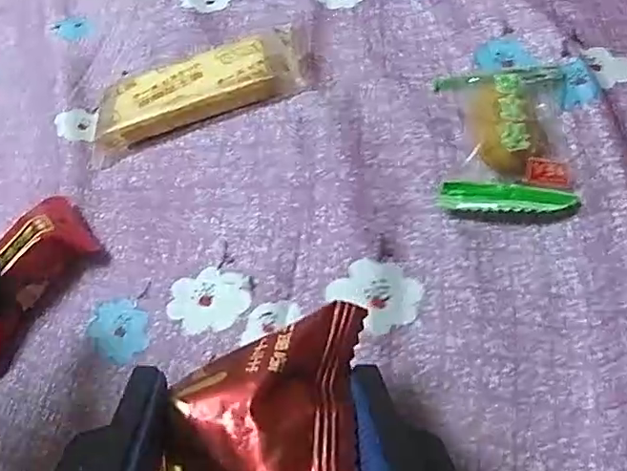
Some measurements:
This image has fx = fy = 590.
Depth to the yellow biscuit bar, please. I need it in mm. 217 mm
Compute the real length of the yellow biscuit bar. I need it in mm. 73 mm
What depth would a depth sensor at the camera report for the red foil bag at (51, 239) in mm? 188 mm
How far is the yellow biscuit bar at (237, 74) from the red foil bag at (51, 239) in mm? 92 mm
